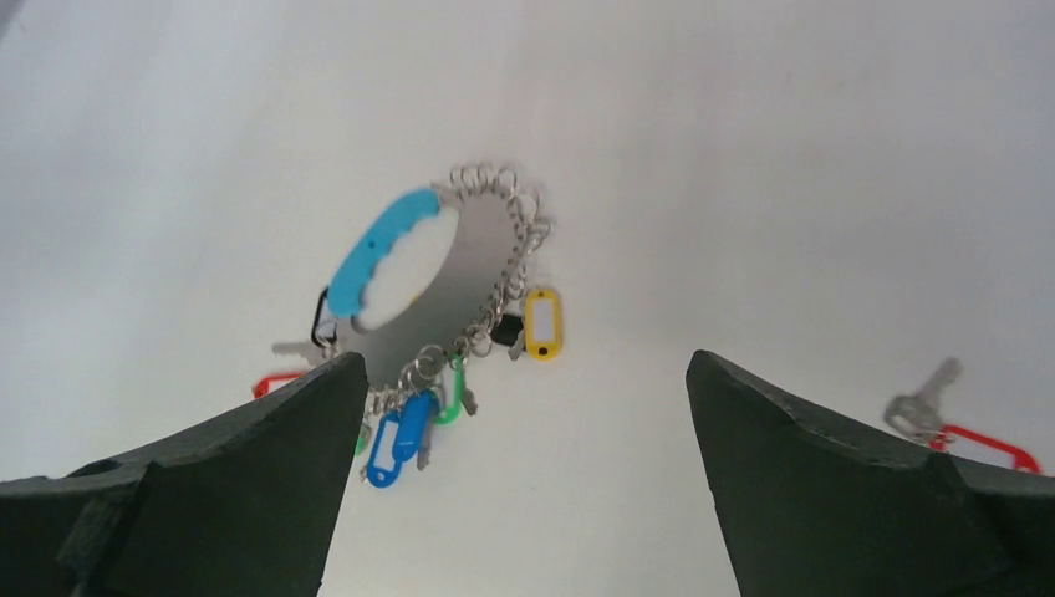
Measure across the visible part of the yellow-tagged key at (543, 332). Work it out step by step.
True span ≈ 4.7 cm
Edge pixels: (543, 289), (543, 360)
Span in pixels = 360 - 289 = 71 px
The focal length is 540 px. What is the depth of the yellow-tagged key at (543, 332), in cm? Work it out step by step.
Distance = focal length · true span / span in pixels = 540 · 4.7 / 71 = 35.7 cm
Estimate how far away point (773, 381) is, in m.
0.31
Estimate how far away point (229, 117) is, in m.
0.48
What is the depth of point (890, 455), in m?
0.08
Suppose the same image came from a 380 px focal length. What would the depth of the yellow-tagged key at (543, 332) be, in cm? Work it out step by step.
Distance = focal length · true span / span in pixels = 380 · 4.7 / 71 = 25.2 cm
